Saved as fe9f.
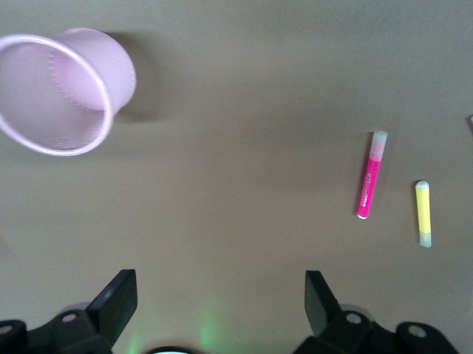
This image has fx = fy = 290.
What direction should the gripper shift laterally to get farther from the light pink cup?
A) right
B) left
A
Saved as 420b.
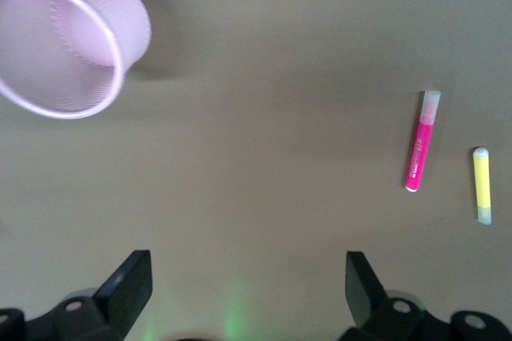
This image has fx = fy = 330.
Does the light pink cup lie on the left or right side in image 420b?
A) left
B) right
A
